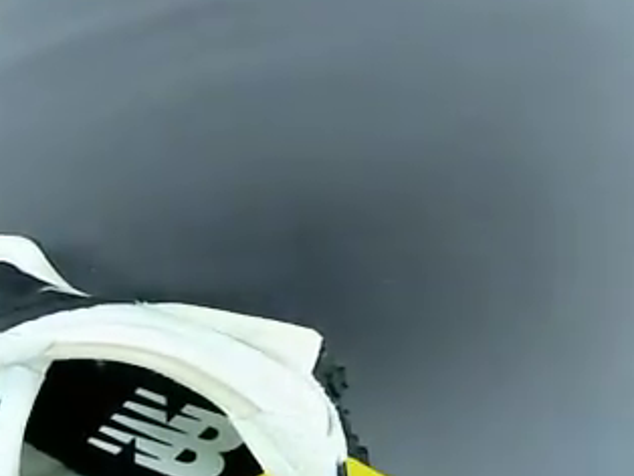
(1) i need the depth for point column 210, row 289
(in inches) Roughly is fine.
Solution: 10in
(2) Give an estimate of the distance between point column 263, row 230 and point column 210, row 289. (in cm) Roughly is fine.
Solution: 5cm
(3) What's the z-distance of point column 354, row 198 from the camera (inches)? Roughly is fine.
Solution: 11in
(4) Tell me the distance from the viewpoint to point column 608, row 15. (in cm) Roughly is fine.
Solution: 33cm
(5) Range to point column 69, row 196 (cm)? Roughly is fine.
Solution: 26cm
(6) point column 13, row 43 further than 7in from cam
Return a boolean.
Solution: true
